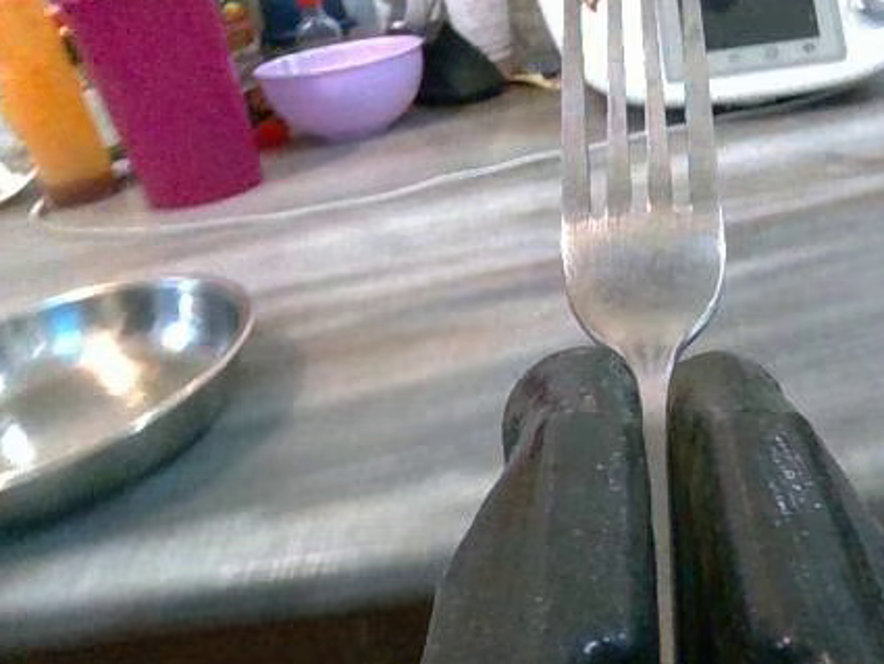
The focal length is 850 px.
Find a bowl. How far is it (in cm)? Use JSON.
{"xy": [344, 90], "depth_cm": 63.8}
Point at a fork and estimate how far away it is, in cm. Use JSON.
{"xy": [645, 252], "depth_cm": 12.0}
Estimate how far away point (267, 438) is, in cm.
30.0
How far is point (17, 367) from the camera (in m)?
0.341
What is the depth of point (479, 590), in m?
0.062
